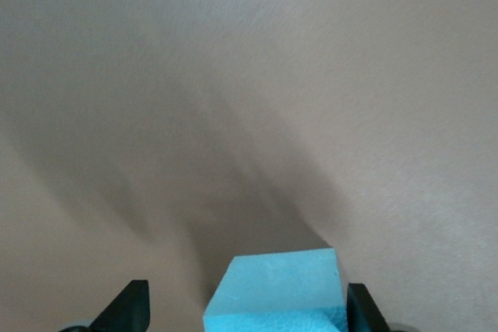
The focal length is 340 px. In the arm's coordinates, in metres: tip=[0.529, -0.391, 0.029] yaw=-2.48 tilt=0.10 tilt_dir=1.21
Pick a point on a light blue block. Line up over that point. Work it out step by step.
Light blue block: at (280, 316)
Spot straight below the gripper: (248, 299)
Gap right in the picture ≈ 0.017 m
Gap up in the picture ≈ 0.009 m (measured parallel to the ground, though from here the point appears below the landing spot)
Picture right, in the arm's axes = (cos(yaw), sin(yaw)) = (cos(-2.48), sin(-2.48)) = (-0.789, -0.614)
Picture up, in the arm's axes = (-sin(yaw), cos(yaw)) = (0.614, -0.789)
Move = gap right · picture right + gap up · picture up = 0.017 · (-0.789, -0.614) + 0.009 · (0.614, -0.789) = (-0.008, -0.018) m
Target = tip + move = (0.529, -0.391) + (-0.008, -0.018) = (0.521, -0.409) m
Distance to move = √((-0.008)² + (-0.018)²) = 0.01970 m
Lined up before the move (within 0.02 m)? 0.01970 < 0.02, so yes
